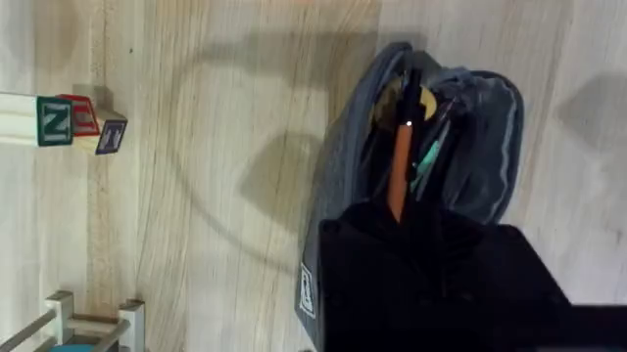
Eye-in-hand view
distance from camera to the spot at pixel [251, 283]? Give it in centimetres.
About 31.1cm.
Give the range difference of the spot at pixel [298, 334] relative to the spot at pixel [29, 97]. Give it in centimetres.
About 10.9cm.
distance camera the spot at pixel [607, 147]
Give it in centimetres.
About 27.3cm.
